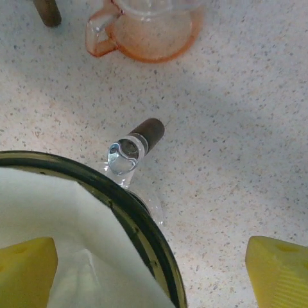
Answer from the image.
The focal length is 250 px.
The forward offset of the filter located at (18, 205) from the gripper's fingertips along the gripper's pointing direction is 0.013 m.
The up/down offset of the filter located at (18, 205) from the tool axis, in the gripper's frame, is 0.010 m up.
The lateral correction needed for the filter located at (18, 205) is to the left.
